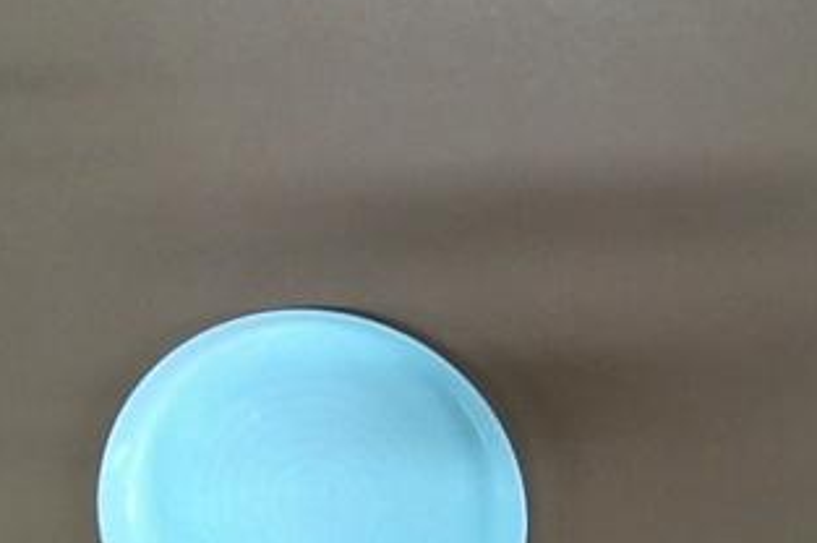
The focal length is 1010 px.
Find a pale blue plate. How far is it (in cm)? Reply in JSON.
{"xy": [317, 515], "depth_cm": 44.6}
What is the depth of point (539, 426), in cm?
43.3
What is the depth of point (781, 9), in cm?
39.5
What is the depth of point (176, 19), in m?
0.42
